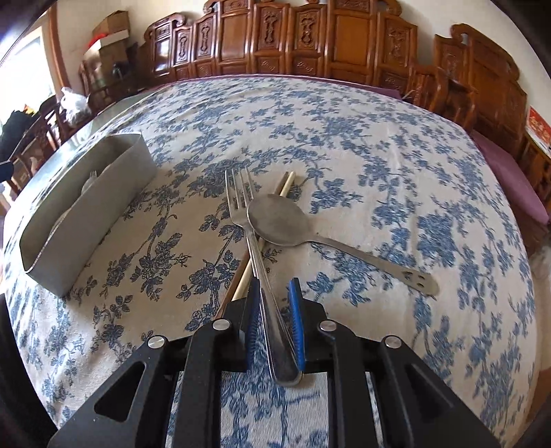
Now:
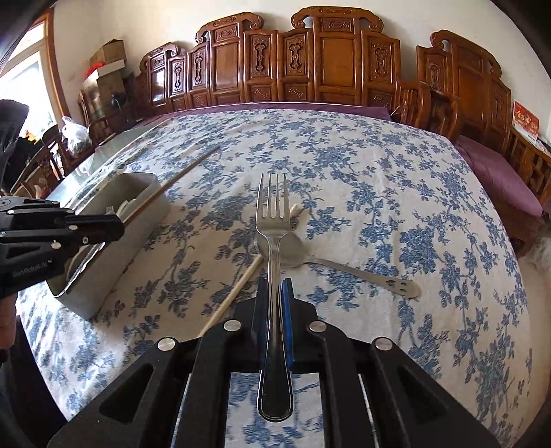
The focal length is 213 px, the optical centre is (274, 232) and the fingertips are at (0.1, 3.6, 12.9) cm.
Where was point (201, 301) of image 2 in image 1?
[179, 282]
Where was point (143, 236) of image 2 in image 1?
[125, 203]
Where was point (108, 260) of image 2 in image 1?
[84, 229]
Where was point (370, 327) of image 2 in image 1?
[381, 326]
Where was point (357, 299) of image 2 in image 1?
[369, 292]
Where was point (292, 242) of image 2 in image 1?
[293, 215]
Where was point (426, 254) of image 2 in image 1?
[445, 245]
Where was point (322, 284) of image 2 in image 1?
[327, 270]
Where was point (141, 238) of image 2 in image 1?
[122, 205]
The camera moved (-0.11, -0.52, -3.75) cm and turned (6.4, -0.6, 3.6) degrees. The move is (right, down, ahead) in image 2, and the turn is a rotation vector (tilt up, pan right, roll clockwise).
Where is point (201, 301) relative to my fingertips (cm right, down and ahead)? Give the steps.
In image 1: (179, 282)
Lens distortion: too large to triangulate
Depth ≈ 17.8 cm
Right of the camera ≈ -6.6 cm
Down from the camera ≈ 6.3 cm
From the fingertips = (right, down, depth) - fingertips = (-6.6, 6.3, 17.8) - (0.1, 3.6, 12.9) = (-6.7, 2.7, 4.9) cm
Between the fingers? no
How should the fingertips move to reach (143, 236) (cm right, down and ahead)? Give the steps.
In image 1: (125, 203)
Lens distortion: too large to triangulate
Depth ≈ 23.3 cm
Right of the camera ≈ -16.5 cm
Down from the camera ≈ 0.5 cm
From the fingertips = (right, down, depth) - fingertips = (-16.5, 0.5, 23.3) - (0.1, 3.6, 12.9) = (-16.6, -3.1, 10.4) cm
Between the fingers? no
